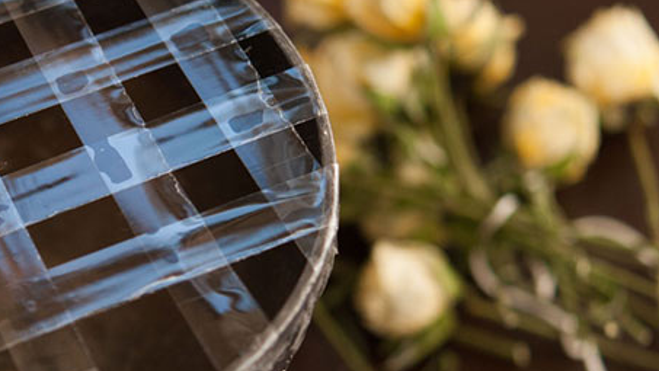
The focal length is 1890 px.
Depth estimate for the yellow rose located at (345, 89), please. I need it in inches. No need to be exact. 24 inches.
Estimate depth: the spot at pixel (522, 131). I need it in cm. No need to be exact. 61 centimeters.
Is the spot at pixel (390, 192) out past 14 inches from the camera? Yes.
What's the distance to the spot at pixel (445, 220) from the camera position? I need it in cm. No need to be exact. 62 centimeters.
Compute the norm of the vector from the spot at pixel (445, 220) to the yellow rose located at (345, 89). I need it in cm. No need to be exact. 6 centimeters.
